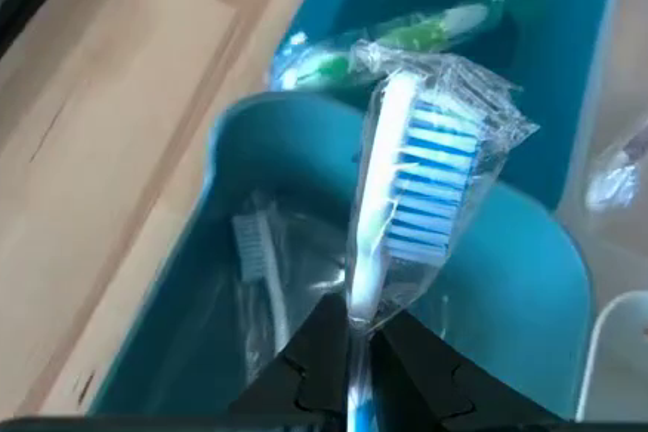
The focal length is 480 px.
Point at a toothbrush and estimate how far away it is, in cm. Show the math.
Location: (425, 142)
Opposite edges: (361, 193), (458, 214)
Size in pixels = √((458 − 361)² + (214 − 193)²) = 99 px
Real size ≈ 1.8 cm
Depth = focal length × real size ÷ size in pixels = 480 × 1.8 ÷ 99 = 8.7 cm
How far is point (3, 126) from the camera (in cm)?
21.6
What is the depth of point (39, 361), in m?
0.196
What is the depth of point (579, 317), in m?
0.165
